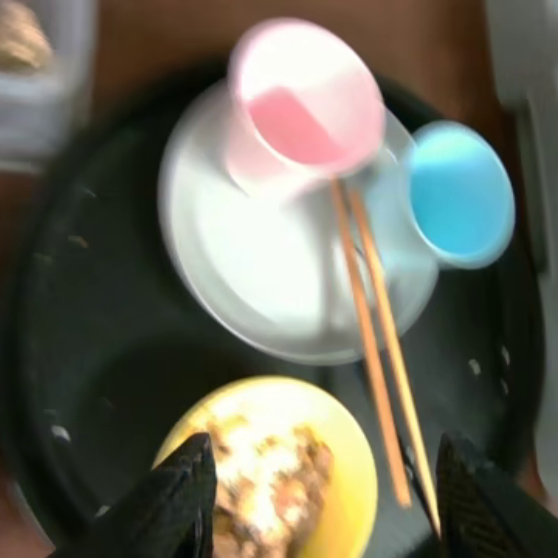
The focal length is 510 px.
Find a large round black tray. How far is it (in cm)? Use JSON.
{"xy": [113, 351], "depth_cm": 28.0}
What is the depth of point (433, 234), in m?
0.300
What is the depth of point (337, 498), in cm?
29.5
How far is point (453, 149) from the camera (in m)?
0.295
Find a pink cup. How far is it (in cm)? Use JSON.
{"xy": [306, 123], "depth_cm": 27.1}
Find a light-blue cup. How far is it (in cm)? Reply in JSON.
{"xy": [440, 210], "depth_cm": 30.8}
